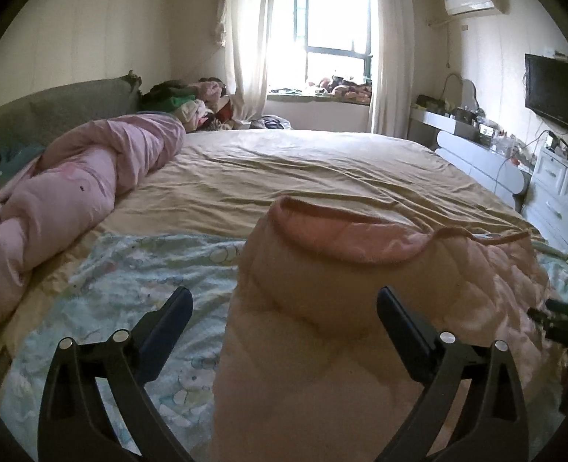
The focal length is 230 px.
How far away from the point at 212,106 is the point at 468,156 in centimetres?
223.6

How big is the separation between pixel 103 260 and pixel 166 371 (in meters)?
0.293

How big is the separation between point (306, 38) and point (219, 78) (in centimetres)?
142.0

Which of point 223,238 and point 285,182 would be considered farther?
point 285,182

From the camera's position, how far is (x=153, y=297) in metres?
0.320

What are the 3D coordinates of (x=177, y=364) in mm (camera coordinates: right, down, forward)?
(-136, 173, 231)

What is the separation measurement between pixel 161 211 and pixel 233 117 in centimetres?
183.9

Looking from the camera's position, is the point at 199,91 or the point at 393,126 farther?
the point at 393,126

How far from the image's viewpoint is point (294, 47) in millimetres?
2320

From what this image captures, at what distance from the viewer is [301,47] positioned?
7.608 feet

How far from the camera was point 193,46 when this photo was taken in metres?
1.791

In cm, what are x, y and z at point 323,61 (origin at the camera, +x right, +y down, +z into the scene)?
(54.6, -230.1, 242.9)

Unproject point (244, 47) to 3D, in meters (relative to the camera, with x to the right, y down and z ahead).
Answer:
(-0.397, -1.854, 1.714)

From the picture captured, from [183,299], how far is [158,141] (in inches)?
34.53

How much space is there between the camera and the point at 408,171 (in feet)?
2.594

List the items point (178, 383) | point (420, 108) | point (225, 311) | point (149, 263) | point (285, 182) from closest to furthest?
point (178, 383), point (225, 311), point (149, 263), point (285, 182), point (420, 108)

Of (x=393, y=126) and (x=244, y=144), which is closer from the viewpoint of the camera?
(x=244, y=144)

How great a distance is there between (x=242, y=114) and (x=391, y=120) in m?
1.657

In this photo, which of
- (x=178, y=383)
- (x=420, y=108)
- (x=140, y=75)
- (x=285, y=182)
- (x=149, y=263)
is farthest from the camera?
(x=420, y=108)

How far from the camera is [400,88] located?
1.956m

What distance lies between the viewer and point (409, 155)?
1.000 meters

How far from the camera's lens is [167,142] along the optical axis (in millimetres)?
804

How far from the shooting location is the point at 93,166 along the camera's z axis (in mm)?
445
